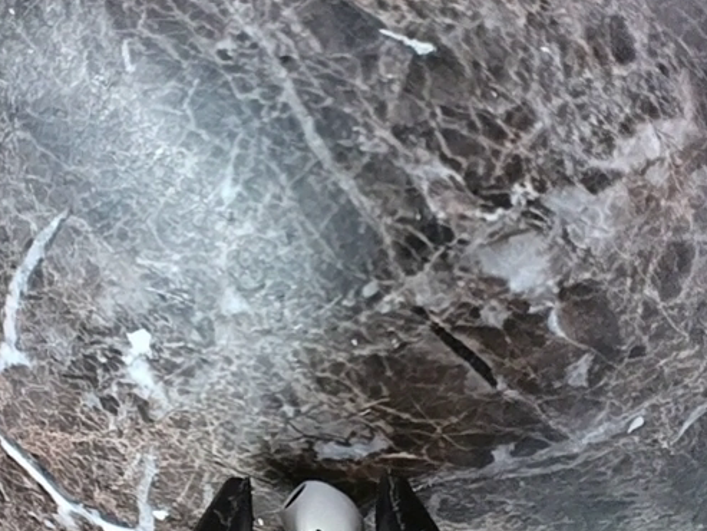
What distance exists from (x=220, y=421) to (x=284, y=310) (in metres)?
0.032

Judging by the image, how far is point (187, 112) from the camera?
7.9cm

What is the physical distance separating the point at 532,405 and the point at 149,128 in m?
0.087

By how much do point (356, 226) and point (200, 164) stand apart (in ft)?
0.096

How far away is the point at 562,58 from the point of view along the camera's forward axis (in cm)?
6.7

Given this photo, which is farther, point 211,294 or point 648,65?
point 211,294

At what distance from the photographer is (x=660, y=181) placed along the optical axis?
7.0cm

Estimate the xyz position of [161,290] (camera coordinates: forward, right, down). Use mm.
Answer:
(91, -37, 5)

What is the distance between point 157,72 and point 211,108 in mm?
13

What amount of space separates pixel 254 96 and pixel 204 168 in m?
0.016

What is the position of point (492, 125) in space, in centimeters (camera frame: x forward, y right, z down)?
(7.2, 2.2, -2.1)

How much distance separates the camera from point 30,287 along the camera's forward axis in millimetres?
97

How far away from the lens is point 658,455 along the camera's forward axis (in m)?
0.085

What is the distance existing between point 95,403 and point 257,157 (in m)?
0.074

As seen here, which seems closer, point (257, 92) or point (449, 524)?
point (257, 92)

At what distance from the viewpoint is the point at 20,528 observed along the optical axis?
0.137 metres

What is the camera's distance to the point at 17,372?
0.352ft

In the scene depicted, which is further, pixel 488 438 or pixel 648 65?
pixel 488 438

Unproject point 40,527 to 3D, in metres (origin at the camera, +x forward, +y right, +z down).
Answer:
(0.132, -0.108, 0.094)

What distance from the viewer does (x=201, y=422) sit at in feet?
0.327

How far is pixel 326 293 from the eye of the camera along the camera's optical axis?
8.5 cm
